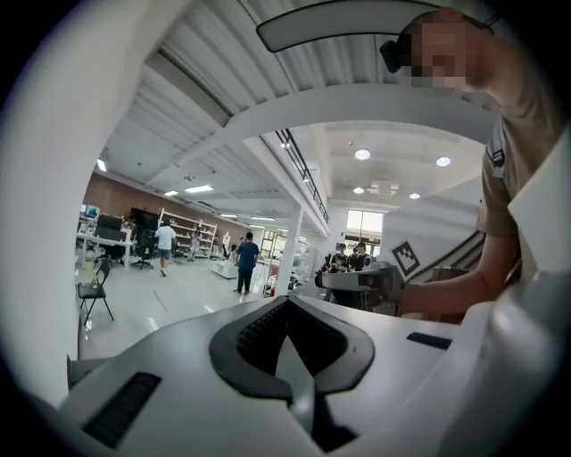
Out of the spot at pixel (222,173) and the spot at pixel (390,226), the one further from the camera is the spot at pixel (222,173).
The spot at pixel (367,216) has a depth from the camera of 7.37 m.
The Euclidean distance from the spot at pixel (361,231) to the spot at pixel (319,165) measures 4.64 m.
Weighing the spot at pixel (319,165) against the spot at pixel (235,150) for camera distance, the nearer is the spot at pixel (235,150).
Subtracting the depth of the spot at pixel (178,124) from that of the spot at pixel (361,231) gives 5.94 m.
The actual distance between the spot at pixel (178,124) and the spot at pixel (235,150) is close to 1.05 m.
